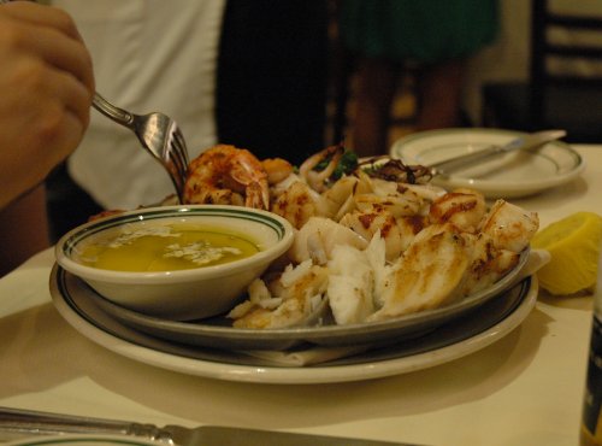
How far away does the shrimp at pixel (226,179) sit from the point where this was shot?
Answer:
The camera is 0.765 m from the shrimp at pixel (226,179).
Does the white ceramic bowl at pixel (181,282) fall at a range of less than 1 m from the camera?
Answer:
Yep
